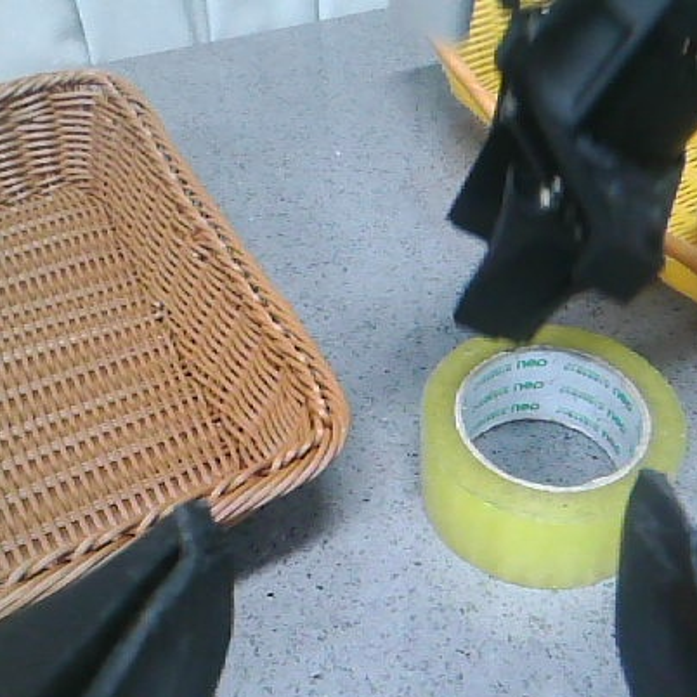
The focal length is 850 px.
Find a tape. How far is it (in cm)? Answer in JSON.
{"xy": [529, 533], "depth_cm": 32.5}
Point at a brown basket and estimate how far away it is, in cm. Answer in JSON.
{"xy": [101, 364], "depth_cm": 41.3}
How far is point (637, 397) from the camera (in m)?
0.363
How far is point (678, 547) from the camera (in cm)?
9.9
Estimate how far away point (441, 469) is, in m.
0.336
